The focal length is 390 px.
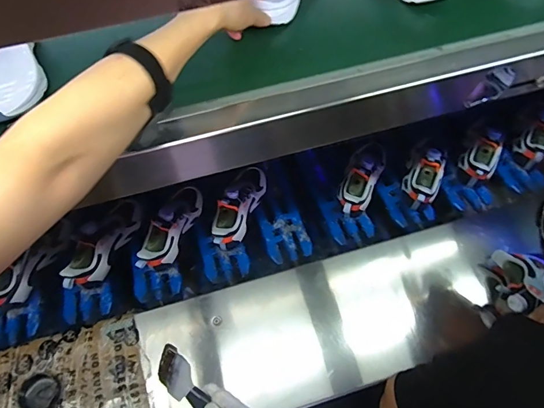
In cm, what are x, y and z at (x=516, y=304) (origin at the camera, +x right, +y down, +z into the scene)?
(40.2, 16.6, 65.9)

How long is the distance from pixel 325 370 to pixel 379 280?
1.184 feet

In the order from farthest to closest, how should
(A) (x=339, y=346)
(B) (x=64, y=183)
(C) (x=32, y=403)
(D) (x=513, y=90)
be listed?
(A) (x=339, y=346) → (C) (x=32, y=403) → (D) (x=513, y=90) → (B) (x=64, y=183)

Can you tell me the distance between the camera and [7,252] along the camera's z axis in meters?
0.276

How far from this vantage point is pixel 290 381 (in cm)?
123.2

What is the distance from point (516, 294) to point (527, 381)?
15.3cm

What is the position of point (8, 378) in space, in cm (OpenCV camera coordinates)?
(-45.2, 30.0, 67.1)

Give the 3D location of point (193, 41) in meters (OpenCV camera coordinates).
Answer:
(-0.081, -0.167, 0.403)

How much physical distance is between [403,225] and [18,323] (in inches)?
30.96

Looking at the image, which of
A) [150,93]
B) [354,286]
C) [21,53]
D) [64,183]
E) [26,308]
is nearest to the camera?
[64,183]

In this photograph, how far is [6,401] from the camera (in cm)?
65.7

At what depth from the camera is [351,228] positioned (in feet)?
2.699

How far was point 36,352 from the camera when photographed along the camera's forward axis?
69.4cm

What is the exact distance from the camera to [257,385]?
1.231 metres

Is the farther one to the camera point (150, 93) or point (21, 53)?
point (21, 53)

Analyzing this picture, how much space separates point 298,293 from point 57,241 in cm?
72.8

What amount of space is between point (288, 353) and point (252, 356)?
4.51 inches

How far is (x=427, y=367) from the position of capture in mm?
609

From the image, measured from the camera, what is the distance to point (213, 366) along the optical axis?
1030mm

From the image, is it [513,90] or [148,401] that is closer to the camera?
[513,90]

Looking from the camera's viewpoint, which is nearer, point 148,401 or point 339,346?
point 148,401

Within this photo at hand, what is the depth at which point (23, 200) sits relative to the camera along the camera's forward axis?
10.67 inches

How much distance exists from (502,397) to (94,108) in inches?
24.97
